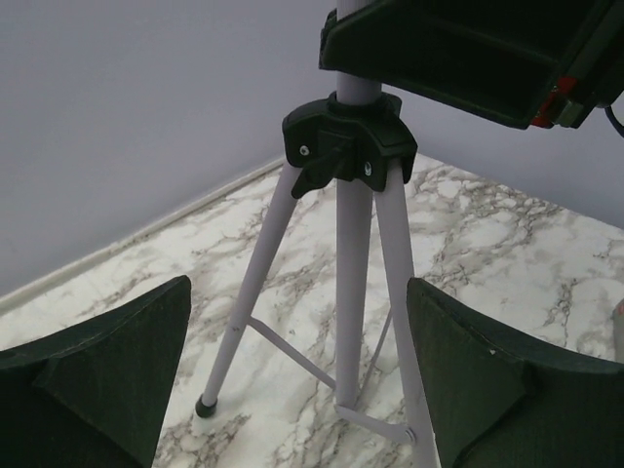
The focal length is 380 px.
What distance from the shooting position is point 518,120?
0.14 m

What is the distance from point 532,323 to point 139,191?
56.7 cm

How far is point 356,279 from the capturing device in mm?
228

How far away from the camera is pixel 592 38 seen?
0.12 metres

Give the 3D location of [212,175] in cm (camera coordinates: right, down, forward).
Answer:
(-18.0, -11.1, 66.6)

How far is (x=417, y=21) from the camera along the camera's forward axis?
0.13 metres

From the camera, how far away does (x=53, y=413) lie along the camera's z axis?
0.231 feet

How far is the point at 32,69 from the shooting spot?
1.359 feet

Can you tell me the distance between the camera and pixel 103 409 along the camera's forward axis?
8.7 centimetres

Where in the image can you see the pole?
[353,253]

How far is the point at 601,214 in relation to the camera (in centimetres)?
59.2

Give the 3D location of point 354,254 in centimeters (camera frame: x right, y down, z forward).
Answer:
(2.2, 0.9, 21.6)

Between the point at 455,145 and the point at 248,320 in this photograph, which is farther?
the point at 455,145

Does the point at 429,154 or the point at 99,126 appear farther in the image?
the point at 429,154

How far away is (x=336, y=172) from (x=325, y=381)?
10.04 inches

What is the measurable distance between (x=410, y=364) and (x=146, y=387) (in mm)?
130

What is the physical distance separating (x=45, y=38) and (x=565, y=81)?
1.631ft

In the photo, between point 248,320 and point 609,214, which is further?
point 609,214
